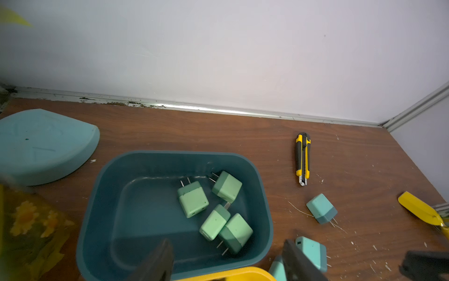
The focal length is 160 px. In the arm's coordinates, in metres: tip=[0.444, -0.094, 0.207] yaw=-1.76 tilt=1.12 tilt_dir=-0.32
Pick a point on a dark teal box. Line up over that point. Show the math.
Dark teal box: at (170, 153)
Going straight down, the gripper lands at: (194, 263)
Error right in the image ~ -0.061 m
Error up in the image ~ 0.139 m
Image right, in the arm's axes = (cos(yaw), sin(yaw)) = (cos(-1.76), sin(-1.76)) = (-0.188, -0.982)
Image up, in the arm's axes = (-sin(yaw), cos(yaw)) = (0.982, -0.188)
Move = error right * image right + error up * image up = -0.061 * (-0.188, -0.982) + 0.139 * (0.982, -0.188) = (0.148, 0.034) m
New position = tip + move = (0.444, -0.094) + (0.148, 0.034) = (0.592, -0.060) m
Distance to move = sqrt(0.148**2 + 0.034**2) = 0.152 m
Lined up to begin with (within 0.02 m)? 0.152 >= 0.02, so no
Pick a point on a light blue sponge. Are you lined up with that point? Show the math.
Light blue sponge: at (41, 143)
Going straight down, the gripper lands at: (194, 263)
Error right in the image ~ -0.271 m
Error up in the image ~ 0.154 m
Image right, in the arm's axes = (cos(yaw), sin(yaw)) = (cos(-1.76), sin(-1.76)) = (-0.188, -0.982)
Image up, in the arm's axes = (-sin(yaw), cos(yaw)) = (0.982, -0.188)
Move = error right * image right + error up * image up = -0.271 * (-0.188, -0.982) + 0.154 * (0.982, -0.188) = (0.202, 0.237) m
New position = tip + move = (0.444, -0.094) + (0.202, 0.237) = (0.646, 0.143) m
Distance to move = sqrt(0.202**2 + 0.237**2) = 0.311 m
Lined up (within 0.02 m)? 0.311 >= 0.02, so no
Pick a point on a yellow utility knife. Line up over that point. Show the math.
Yellow utility knife: at (302, 158)
Going straight down, the gripper lands at: (194, 263)
Error right in the image ~ 0.251 m
Error up in the image ~ 0.212 m
Image right, in the arm's axes = (cos(yaw), sin(yaw)) = (cos(-1.76), sin(-1.76)) = (-0.188, -0.982)
Image up, in the arm's axes = (-sin(yaw), cos(yaw)) = (0.982, -0.188)
Move = error right * image right + error up * image up = 0.251 * (-0.188, -0.982) + 0.212 * (0.982, -0.188) = (0.161, -0.286) m
New position = tip + move = (0.444, -0.094) + (0.161, -0.286) = (0.605, -0.380) m
Distance to move = sqrt(0.161**2 + (-0.286)**2) = 0.328 m
Lined up to begin with (within 0.02 m)? 0.328 >= 0.02, so no
